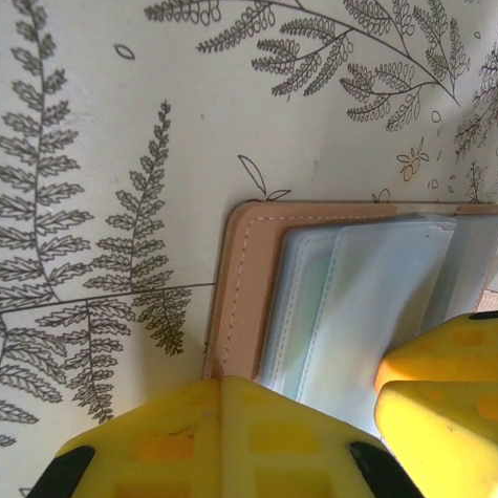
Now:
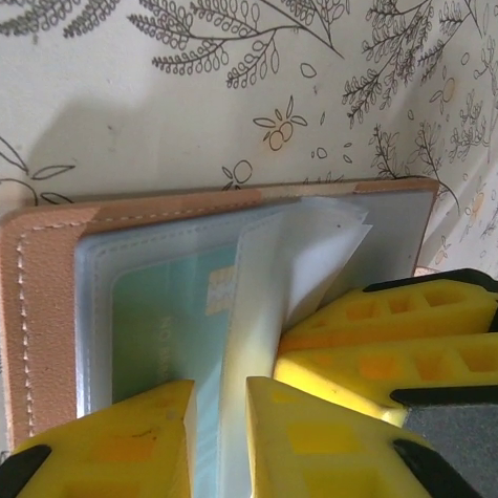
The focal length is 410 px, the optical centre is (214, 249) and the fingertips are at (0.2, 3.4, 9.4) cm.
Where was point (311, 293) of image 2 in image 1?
[408, 306]
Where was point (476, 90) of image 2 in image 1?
out of view
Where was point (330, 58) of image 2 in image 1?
[451, 106]
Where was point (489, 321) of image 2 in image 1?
out of view
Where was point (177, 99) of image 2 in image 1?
[356, 139]
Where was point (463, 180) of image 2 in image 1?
out of view
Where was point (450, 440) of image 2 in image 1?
out of view
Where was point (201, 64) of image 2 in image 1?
[374, 113]
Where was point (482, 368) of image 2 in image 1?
out of view
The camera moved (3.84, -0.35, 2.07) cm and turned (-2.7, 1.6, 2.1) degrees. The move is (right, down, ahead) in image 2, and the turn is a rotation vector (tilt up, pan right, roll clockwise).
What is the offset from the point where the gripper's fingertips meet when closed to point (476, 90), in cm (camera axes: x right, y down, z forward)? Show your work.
In image 1: out of view, so can't triangulate
Estimated depth ~ 17.2 cm
Right of the camera ~ 11.2 cm
Down from the camera ~ -6.7 cm
From the fingertips = (right, down, depth) - fingertips = (11.2, -6.7, 17.2) - (0.2, 3.4, 9.4) = (11.0, -10.1, 7.8) cm
Between the fingers? no
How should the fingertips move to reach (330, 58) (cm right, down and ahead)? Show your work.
In image 1: (451, 106)
Lens distortion: small
With the camera's turn undone = (451, 106) rotated by (2.7, -1.6, -2.1) degrees = (434, 78)
Disparity in x = 434 - 330 = 104 px
Pixels from centre = 434 - 214 = 220 px
Depth = (focal length * move right - pixels from centre * move ahead) / disparity = (410 * 3.84 - 220 * 2.07) / 104 = (1574.4 - 455.4) / 104 = 1119 / 104 = 10.8 cm
Right of the camera = (x - centre x) * depth / focal length = (330 - 214) * 10.8 / 410 = 3.1 cm
Down from the camera = (y - centre y) * depth / focal length = (58 - 249) * 10.8 / 410 = -5.0 cm
From the fingertips = (right, down, depth) - fingertips = (3.1, -5.0, 10.8) - (0.2, 3.4, 9.4) = (2.9, -8.4, 1.4) cm
Between the fingers? no
